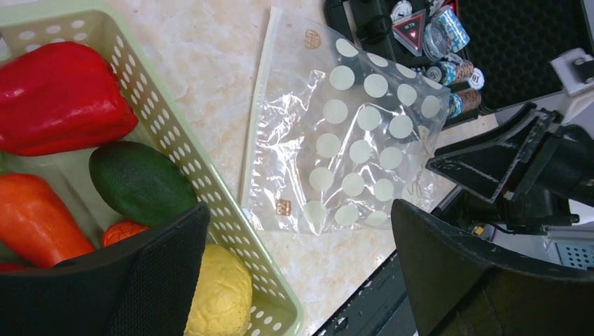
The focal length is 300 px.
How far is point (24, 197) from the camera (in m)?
0.20
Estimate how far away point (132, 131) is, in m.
0.27
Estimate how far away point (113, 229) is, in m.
0.23
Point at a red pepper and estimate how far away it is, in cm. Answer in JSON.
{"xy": [66, 112], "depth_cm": 19.7}
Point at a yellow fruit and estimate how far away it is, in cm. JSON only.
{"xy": [221, 301], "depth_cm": 22.8}
